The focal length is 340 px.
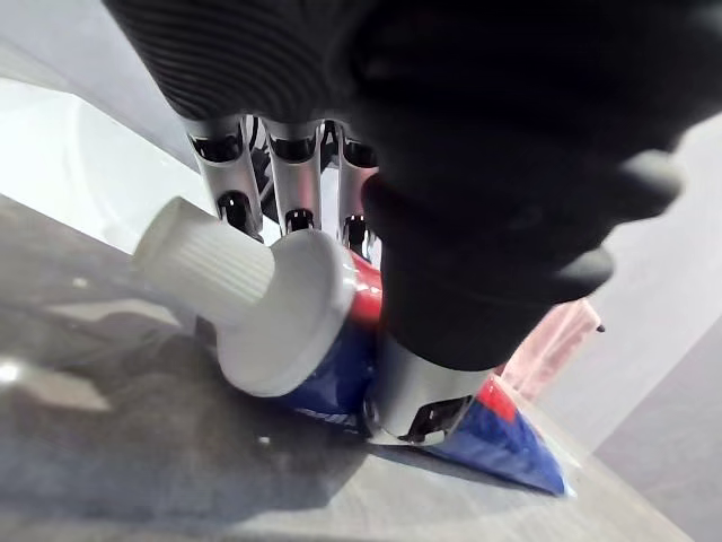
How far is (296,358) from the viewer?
8.8cm

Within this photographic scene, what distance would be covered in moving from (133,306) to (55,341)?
0.131 ft

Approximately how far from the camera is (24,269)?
3.36 inches

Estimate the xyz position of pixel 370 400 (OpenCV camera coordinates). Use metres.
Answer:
(0.000, 0.033, 0.095)

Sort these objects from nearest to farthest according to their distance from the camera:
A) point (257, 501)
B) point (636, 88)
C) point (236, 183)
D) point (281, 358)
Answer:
point (636, 88), point (257, 501), point (281, 358), point (236, 183)

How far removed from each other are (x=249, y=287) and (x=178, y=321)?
0.041 metres

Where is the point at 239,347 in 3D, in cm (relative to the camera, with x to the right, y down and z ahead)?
(-3.6, 1.8, 9.3)

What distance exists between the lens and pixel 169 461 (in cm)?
6.2

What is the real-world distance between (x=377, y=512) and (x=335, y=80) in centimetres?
10.0

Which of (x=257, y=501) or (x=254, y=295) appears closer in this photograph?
(x=257, y=501)

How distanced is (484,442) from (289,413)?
0.093 meters

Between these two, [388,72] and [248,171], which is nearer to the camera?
[388,72]

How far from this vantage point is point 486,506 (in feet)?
0.436

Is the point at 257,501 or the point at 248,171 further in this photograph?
the point at 248,171

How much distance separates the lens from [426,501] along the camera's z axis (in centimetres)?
11.0

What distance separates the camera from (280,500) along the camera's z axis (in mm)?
67

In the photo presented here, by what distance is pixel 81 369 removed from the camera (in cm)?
6.5

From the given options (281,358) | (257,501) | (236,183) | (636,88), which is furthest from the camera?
(236,183)

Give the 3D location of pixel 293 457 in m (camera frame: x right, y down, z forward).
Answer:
(-0.019, 0.044, 0.085)

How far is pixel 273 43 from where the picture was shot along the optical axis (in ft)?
0.189

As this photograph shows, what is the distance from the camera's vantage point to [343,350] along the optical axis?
91mm

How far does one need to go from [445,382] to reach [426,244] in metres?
0.037

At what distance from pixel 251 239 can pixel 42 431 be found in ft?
0.205
